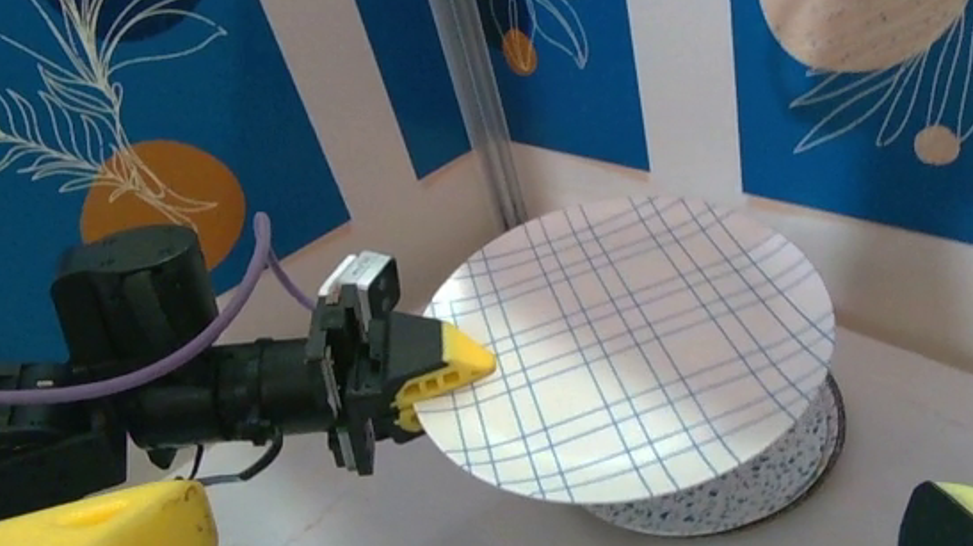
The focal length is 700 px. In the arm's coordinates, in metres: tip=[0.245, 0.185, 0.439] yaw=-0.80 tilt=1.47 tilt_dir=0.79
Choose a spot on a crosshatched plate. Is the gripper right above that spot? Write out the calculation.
Crosshatched plate: at (660, 342)
Spot straight below the gripper: below the image
Gap right in the image ≈ 0.027 m
Gap up in the image ≈ 0.259 m
Image right, in the arm's axes = (cos(yaw), sin(yaw)) = (cos(-0.80), sin(-0.80)) = (0.697, -0.717)
Image up, in the arm's axes = (-sin(yaw), cos(yaw)) = (0.717, 0.697)
Move = gap right × image right + gap up × image up = 0.027 × (0.697, -0.717) + 0.259 × (0.717, 0.697) = (0.205, 0.161) m
Goal = tip + move = (0.245, 0.185) + (0.205, 0.161) = (0.450, 0.346) m
Distance to move = √(0.205² + 0.161²) = 0.261 m
Lined up (within 0.02 m)? 0.261 ≥ 0.02, so no
